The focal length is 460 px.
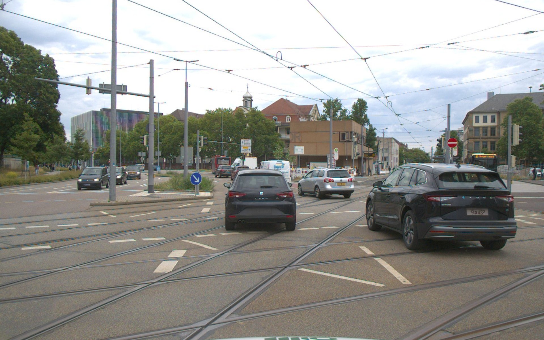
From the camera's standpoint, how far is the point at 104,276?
6314 millimetres

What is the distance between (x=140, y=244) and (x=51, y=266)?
2101mm

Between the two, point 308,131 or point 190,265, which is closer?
point 190,265

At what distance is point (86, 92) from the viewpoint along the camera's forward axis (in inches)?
1010

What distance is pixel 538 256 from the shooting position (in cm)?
793

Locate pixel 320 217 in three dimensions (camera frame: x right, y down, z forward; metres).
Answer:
(1.32, 1.45, 13.81)

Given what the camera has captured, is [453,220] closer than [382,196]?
Yes

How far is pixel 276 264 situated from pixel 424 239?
2.86 m

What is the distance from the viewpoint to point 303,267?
695 cm

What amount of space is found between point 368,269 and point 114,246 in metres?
4.85

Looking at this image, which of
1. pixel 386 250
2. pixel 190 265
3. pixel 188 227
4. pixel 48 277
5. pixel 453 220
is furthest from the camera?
pixel 188 227

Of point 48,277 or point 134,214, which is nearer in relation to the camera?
point 48,277

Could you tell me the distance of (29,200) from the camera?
21.9 meters

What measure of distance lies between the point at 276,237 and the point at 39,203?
14.1 meters

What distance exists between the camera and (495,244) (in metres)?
8.77

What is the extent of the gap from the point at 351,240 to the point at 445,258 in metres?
2.29

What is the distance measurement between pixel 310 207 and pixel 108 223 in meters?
7.56

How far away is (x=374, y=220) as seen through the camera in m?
11.4

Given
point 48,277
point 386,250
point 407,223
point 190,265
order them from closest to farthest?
point 48,277 < point 190,265 < point 386,250 < point 407,223

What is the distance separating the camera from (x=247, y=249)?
8.53 m

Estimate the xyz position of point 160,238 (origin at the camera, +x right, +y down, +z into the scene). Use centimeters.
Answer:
(-245, 143, 967)

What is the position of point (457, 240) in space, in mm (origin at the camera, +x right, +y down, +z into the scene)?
(3171, 1231, 8024)

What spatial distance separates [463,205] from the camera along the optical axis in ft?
25.1
